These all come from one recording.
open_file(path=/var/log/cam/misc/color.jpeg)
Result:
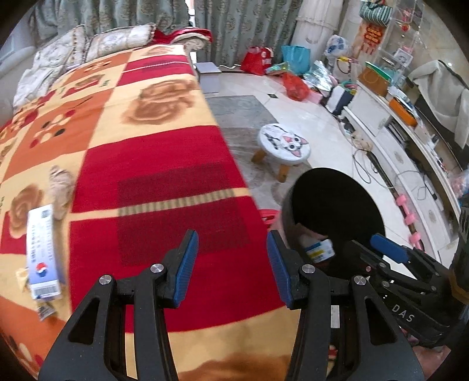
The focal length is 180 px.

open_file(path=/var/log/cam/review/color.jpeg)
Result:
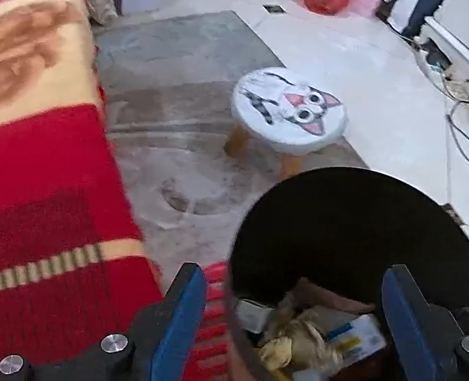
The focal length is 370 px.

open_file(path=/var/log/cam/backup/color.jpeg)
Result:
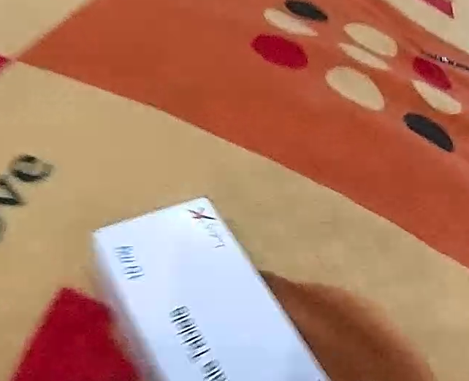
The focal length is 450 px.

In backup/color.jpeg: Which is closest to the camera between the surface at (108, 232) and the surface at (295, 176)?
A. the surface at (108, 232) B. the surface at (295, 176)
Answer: A. the surface at (108, 232)
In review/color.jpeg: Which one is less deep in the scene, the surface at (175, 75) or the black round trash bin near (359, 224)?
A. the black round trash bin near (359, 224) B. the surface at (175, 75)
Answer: A. the black round trash bin near (359, 224)
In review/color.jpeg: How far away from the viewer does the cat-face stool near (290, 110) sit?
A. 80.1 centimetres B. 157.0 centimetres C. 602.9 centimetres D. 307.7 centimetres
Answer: A. 80.1 centimetres
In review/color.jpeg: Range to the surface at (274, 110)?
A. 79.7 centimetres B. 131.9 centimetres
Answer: A. 79.7 centimetres
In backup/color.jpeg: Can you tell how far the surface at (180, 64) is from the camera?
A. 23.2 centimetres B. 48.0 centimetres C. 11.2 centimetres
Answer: A. 23.2 centimetres
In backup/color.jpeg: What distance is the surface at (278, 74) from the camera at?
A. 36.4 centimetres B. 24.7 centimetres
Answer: B. 24.7 centimetres
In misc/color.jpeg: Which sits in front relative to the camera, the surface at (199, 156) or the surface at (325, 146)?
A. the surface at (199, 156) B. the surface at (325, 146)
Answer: A. the surface at (199, 156)
